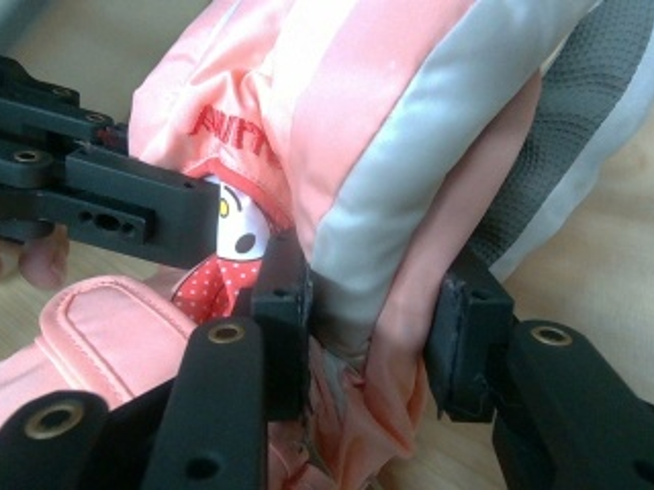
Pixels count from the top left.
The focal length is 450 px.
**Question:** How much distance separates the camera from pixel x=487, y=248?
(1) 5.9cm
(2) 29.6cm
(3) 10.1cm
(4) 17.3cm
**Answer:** (3) 10.1cm

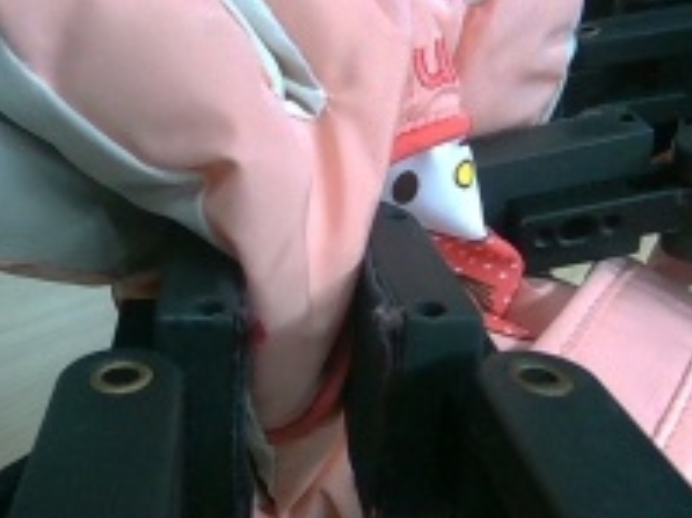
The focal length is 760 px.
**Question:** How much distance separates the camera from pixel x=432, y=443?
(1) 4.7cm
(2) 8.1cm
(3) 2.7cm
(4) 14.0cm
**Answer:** (2) 8.1cm

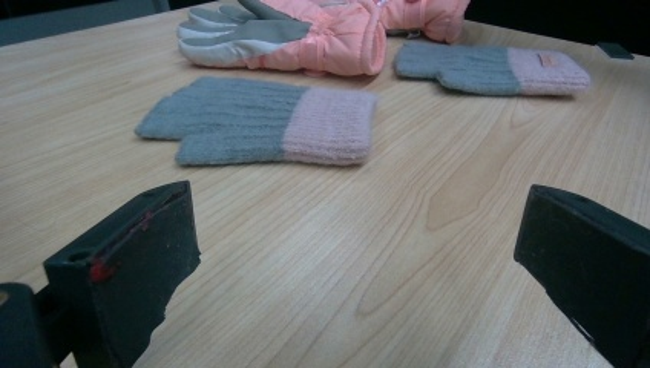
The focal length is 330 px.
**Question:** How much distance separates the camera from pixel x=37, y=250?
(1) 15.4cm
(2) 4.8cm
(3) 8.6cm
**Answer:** (1) 15.4cm

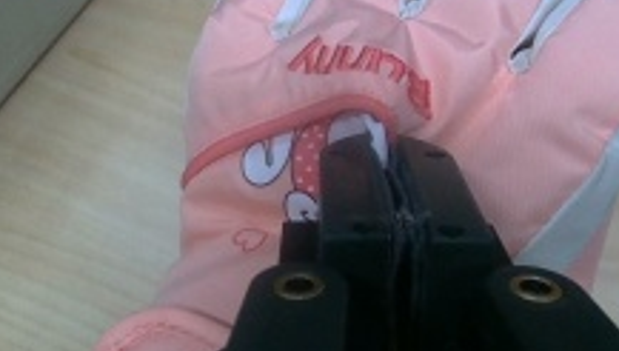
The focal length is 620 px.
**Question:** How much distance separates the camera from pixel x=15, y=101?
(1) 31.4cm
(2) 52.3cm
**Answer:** (1) 31.4cm

